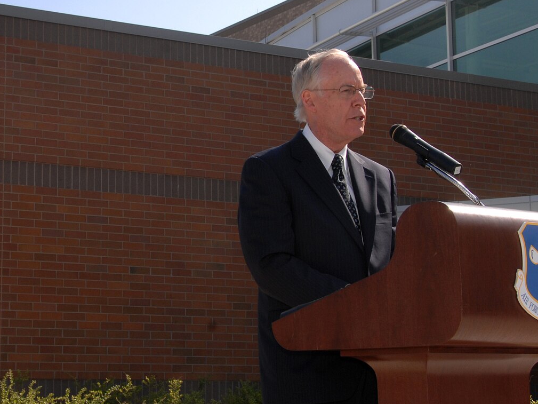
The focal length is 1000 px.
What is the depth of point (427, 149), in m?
3.141
